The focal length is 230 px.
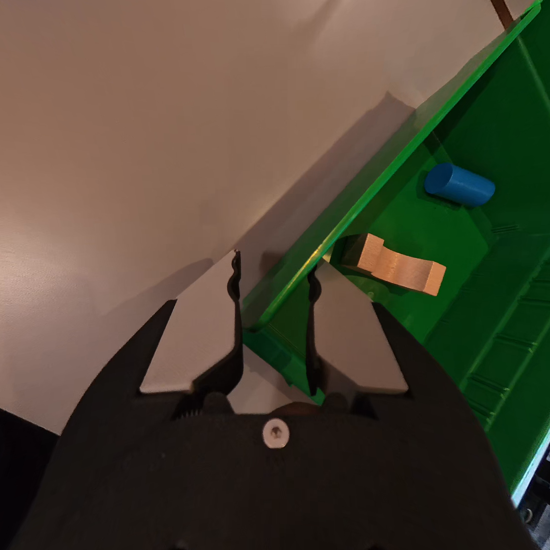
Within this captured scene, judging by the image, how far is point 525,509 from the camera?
1516 mm

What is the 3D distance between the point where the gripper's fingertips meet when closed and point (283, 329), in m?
0.082

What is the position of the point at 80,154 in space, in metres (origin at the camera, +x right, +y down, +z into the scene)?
(-0.131, -0.081, 0.155)

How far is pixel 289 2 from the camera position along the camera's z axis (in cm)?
19.1

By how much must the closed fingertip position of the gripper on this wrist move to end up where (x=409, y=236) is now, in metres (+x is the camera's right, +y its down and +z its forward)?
(0.139, -0.025, 0.084)

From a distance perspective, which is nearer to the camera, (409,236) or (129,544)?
(129,544)

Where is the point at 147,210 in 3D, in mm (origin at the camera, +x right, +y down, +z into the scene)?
(-94, -48, 169)

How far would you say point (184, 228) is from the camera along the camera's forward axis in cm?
17.7

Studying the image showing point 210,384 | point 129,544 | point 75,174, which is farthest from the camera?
point 75,174

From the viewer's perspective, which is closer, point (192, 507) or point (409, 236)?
point (192, 507)

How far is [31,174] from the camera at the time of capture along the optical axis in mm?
148

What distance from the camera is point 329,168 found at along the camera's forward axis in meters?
0.211

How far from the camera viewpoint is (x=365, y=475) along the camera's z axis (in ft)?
0.144

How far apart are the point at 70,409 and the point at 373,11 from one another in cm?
41.6

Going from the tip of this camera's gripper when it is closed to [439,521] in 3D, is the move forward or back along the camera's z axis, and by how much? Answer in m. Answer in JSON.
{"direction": "back", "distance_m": 0.114}

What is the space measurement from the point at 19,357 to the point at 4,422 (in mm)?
156

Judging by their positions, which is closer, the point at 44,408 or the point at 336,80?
the point at 44,408

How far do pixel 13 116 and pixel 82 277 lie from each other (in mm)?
106

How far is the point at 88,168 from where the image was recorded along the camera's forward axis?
157 millimetres

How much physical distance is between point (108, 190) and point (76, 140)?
0.036 meters

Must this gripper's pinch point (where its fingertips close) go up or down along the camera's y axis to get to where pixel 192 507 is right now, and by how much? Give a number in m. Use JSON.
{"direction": "down", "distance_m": 0.055}

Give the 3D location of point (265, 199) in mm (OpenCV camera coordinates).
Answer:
(-8, -64, 195)

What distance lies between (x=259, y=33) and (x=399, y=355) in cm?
25.2

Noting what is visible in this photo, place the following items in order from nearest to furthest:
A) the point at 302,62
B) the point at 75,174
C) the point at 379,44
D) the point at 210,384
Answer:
the point at 210,384 → the point at 75,174 → the point at 302,62 → the point at 379,44

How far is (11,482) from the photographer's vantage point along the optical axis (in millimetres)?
239

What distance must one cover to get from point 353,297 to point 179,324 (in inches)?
2.67

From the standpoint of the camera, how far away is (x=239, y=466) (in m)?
0.045
